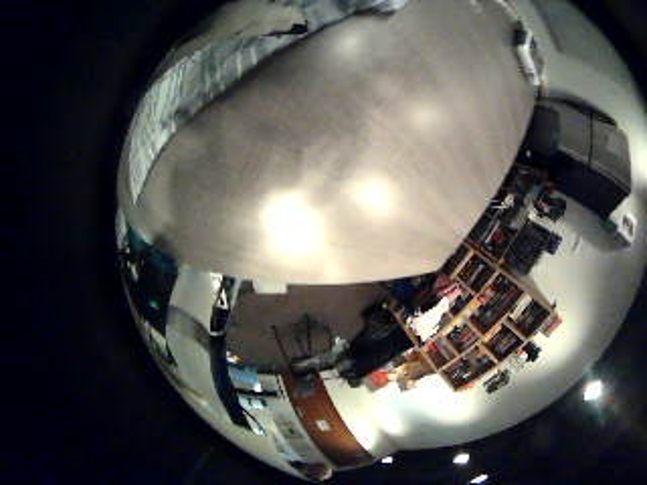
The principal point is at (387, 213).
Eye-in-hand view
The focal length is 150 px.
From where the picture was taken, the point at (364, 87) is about 0.127 meters away.
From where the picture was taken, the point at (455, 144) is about 0.227 meters away.
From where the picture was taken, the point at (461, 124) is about 0.213 meters away.
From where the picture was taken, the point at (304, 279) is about 0.199 meters away.
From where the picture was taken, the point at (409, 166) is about 0.202 meters away.
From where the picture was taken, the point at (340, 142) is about 0.145 meters away.
